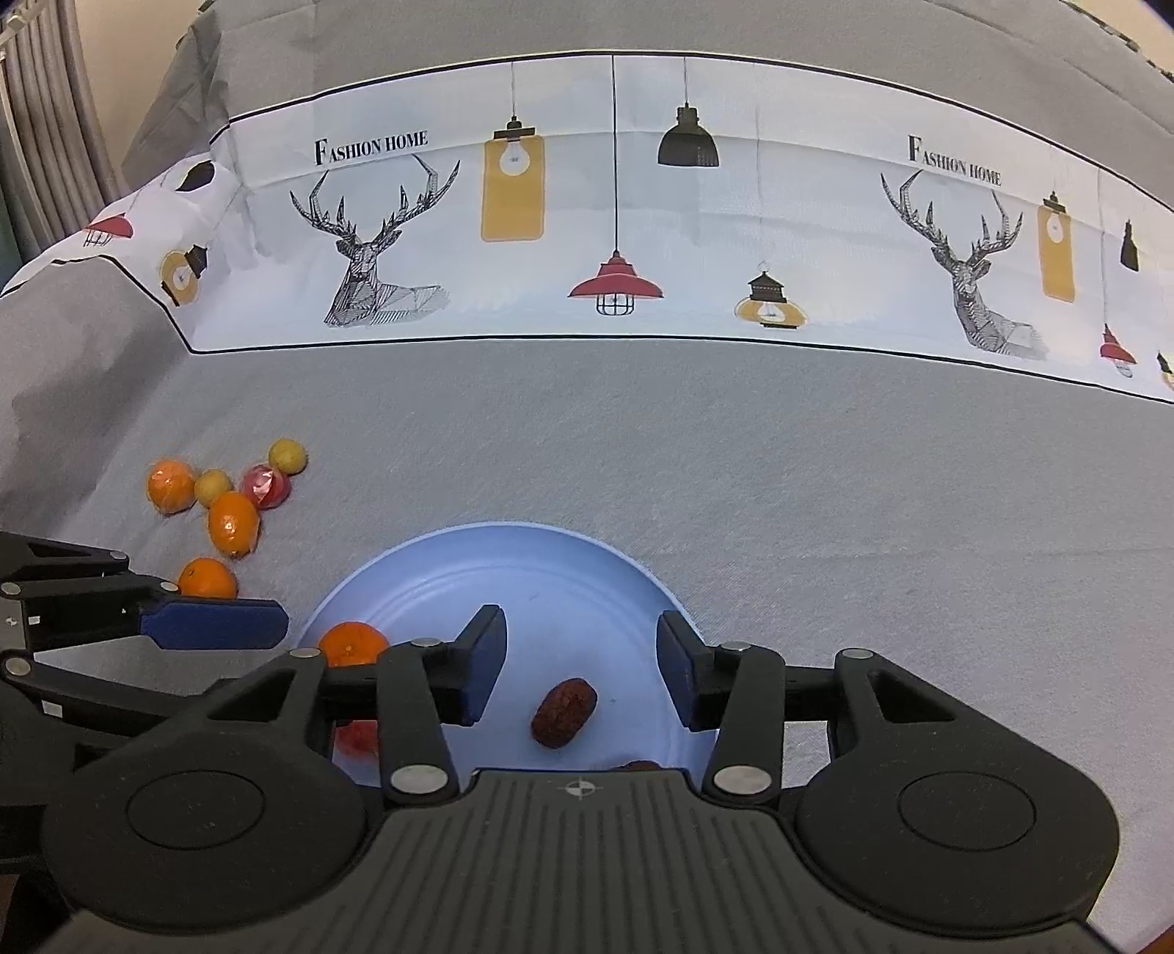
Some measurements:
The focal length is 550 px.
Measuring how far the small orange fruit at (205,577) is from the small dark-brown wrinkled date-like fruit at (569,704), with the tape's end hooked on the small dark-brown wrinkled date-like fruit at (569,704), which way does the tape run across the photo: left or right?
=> left
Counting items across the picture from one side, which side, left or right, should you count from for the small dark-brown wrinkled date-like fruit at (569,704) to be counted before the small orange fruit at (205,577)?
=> right
